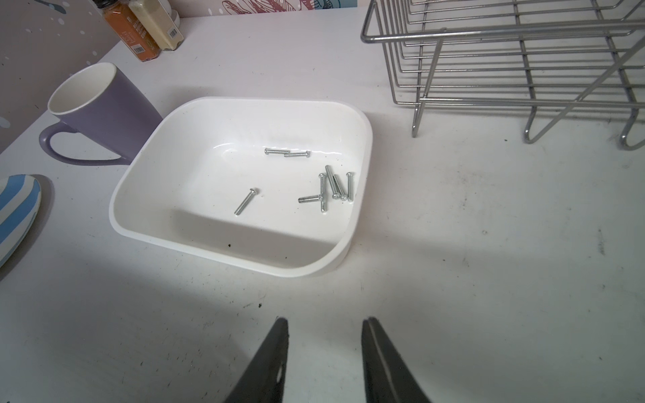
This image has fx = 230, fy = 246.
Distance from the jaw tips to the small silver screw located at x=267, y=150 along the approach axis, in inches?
The small silver screw located at x=267, y=150: 8.9 inches.

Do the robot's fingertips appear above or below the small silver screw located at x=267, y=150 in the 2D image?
The robot's fingertips appear below the small silver screw located at x=267, y=150 in the 2D image.

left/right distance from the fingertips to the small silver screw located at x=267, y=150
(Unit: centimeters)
Just about 7.4 centimeters to the left.

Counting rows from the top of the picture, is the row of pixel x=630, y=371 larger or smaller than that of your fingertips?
The row number is larger for pixel x=630, y=371.

